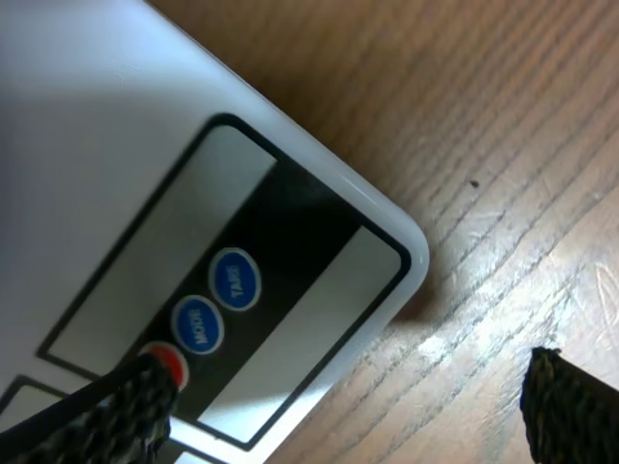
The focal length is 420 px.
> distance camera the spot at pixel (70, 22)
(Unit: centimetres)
~7.8 centimetres.
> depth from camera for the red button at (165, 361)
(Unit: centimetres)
~10.0 centimetres.
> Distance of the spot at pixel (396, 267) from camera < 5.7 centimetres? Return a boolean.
False
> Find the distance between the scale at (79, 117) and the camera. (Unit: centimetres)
~8.2 centimetres.
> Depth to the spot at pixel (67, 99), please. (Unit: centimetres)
~8.1 centimetres.
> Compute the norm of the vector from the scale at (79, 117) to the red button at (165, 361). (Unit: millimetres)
~55 millimetres.
